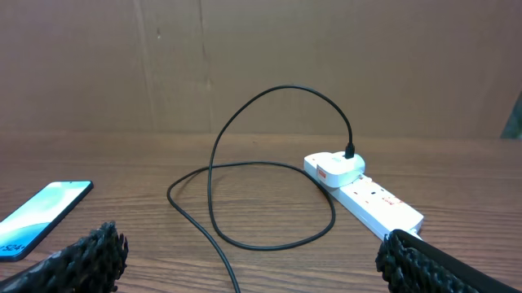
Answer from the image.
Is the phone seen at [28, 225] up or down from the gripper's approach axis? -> Down.
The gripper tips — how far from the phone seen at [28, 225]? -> 41.3 centimeters.
